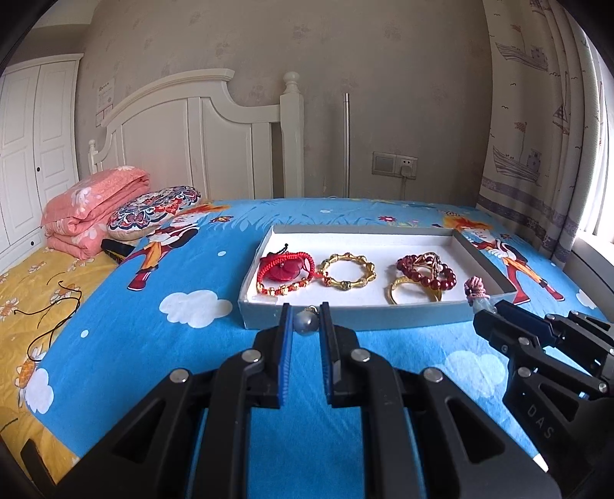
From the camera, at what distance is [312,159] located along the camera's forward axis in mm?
882

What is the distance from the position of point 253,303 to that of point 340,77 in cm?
89.1

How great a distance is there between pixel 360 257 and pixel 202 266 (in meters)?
0.214

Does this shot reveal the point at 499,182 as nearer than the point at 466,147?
Yes

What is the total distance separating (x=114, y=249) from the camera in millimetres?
612

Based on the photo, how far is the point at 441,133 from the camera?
714 mm

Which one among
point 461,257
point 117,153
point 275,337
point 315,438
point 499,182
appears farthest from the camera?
point 117,153

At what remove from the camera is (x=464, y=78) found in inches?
22.60

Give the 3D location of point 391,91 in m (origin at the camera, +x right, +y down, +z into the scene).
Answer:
(0.317, -0.601, 0.692)

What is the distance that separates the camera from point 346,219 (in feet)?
1.491

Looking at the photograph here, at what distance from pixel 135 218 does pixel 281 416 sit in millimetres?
728

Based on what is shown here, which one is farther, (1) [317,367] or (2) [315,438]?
(1) [317,367]

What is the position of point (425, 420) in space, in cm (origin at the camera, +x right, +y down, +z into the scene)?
(3.5, 4.8, 4.9)

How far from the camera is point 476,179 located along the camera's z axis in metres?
0.749

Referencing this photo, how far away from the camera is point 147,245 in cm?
35.9

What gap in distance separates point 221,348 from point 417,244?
30.8 centimetres

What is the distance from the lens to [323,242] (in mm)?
341

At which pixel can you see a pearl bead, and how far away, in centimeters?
(305, 325), 11.0 centimeters
